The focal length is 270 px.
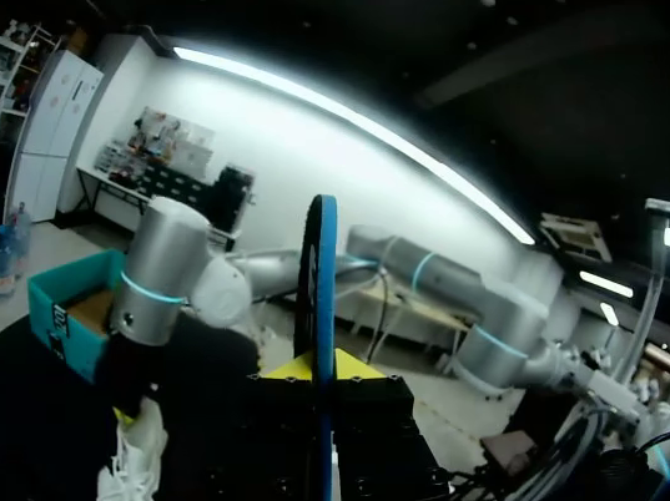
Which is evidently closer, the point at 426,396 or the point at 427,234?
the point at 426,396

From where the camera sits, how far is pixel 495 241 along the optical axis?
390.7 cm

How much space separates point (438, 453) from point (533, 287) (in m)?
3.671

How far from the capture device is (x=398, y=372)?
293.2 centimetres

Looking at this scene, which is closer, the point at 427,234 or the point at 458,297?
the point at 458,297

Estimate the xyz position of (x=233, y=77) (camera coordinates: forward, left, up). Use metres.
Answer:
(2.662, 1.272, 2.215)

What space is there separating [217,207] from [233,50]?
6.473ft

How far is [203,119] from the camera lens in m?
2.670

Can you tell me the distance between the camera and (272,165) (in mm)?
2951

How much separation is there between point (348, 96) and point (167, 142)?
2292 mm

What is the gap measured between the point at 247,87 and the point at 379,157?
193.7 centimetres

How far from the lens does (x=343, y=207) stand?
10.563 ft

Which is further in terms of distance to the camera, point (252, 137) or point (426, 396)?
point (252, 137)

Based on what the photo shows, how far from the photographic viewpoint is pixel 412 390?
8.496 feet

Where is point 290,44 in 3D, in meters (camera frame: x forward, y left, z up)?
(2.404, 0.513, 2.468)

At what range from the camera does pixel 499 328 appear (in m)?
0.334

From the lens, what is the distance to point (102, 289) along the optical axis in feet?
2.062
